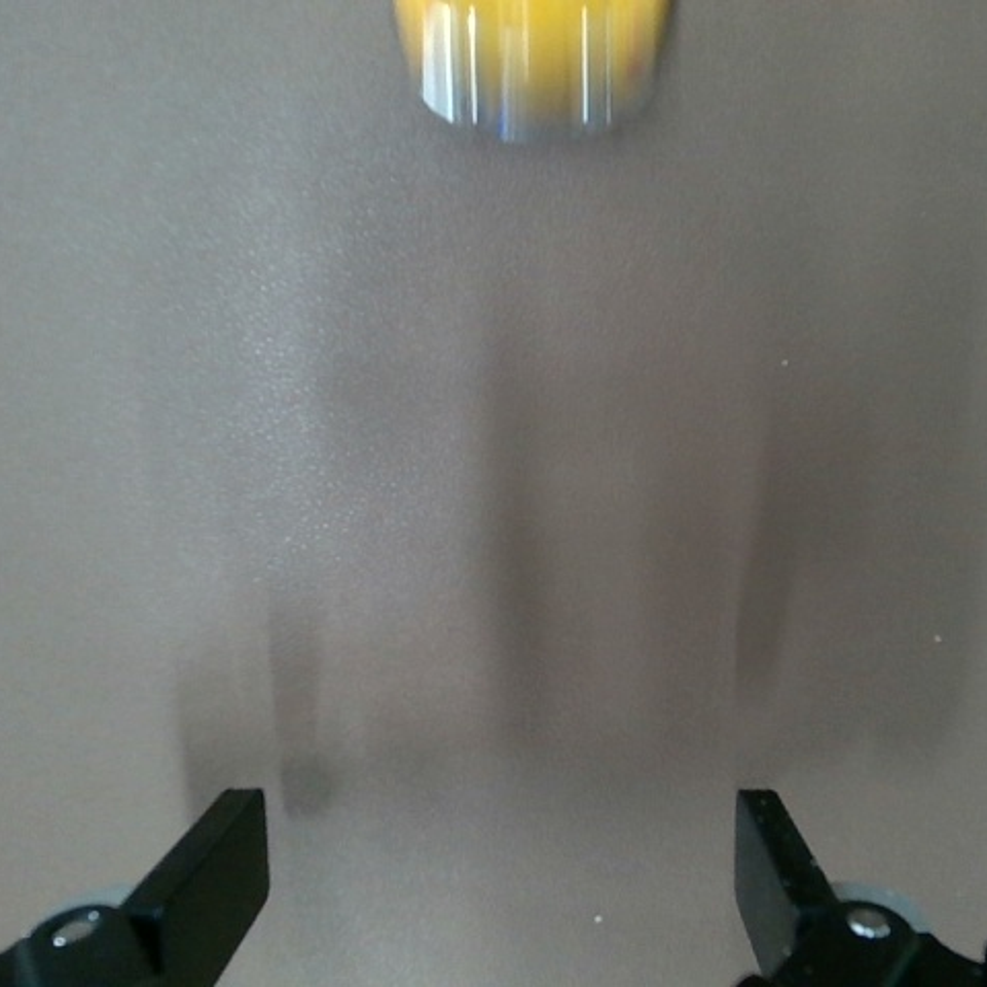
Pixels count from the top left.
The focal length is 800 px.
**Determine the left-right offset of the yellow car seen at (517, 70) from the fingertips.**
Best guess: 0.4 centimeters to the right.

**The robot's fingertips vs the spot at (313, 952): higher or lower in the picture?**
In the picture, the robot's fingertips appear higher than the spot at (313, 952).

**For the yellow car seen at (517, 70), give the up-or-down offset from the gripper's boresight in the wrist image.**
Looks like 13.9 centimeters up.

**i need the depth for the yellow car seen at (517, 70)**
Close to 13.8 centimeters.

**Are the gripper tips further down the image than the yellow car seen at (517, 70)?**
Yes.

